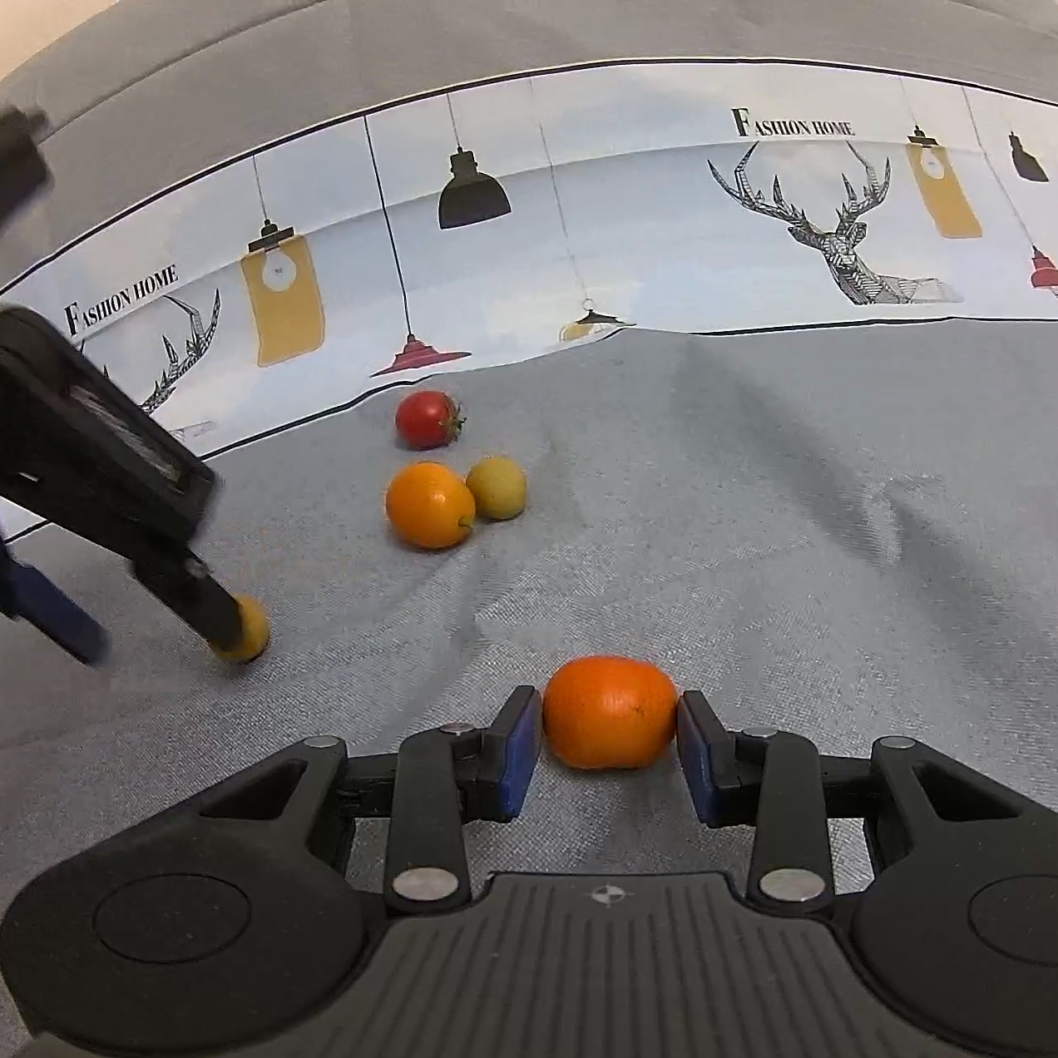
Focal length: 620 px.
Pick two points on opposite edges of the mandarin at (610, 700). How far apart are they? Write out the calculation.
Actual size: about 2.8 cm
Opposite edges: (610, 655), (610, 770)
Size in pixels = 770 - 655 = 115 px
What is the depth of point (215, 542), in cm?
26.7
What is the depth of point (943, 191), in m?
0.471
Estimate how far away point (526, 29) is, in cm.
36.4
